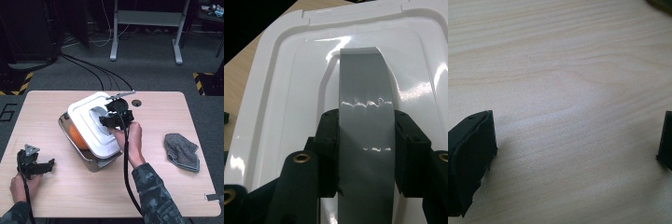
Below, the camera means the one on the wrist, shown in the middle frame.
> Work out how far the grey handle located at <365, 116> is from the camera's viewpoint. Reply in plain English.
The grey handle located at <365, 116> sits about 8.7 cm away.
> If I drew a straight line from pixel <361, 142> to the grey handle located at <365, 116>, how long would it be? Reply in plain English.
That's roughly 1.1 cm.
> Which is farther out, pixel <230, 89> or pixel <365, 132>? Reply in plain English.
The farther one is pixel <230, 89>.
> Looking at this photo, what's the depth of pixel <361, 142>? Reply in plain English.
That's 8.3 cm.
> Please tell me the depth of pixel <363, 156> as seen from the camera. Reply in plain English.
Roughly 8.2 cm from the viewpoint.
